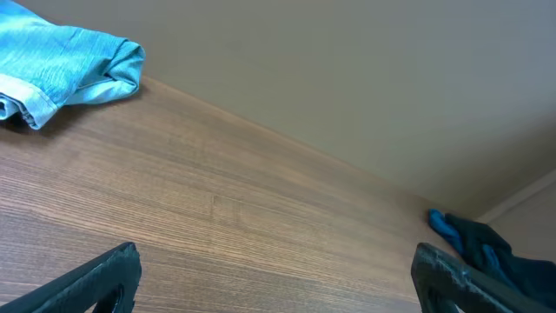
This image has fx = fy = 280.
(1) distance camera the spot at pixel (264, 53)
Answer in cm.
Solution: About 54.5 centimeters from the camera.
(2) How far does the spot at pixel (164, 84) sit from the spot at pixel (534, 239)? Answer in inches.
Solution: It comes to 41.0 inches.
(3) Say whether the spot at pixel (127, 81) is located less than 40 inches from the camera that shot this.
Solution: Yes.
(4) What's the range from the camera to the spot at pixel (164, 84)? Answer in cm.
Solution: Its depth is about 54.9 centimeters.
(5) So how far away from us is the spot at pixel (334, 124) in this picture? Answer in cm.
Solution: The depth is 66.5 centimeters.
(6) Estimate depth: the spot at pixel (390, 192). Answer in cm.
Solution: Roughly 75.3 centimeters.
